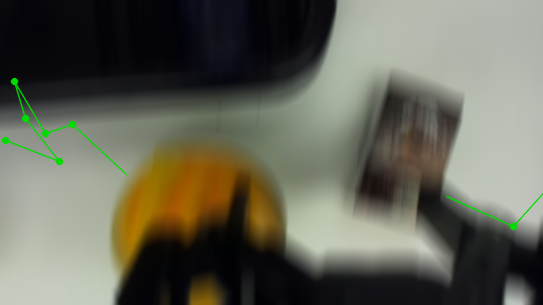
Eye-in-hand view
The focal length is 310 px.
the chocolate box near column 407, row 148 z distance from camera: 7 in
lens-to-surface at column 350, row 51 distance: 8 in
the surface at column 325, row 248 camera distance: 8 in
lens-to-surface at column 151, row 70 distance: 7 in
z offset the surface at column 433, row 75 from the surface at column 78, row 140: 1 in
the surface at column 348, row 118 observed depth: 8 in
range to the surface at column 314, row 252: 8 in
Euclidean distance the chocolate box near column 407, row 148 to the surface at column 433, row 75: 2 in
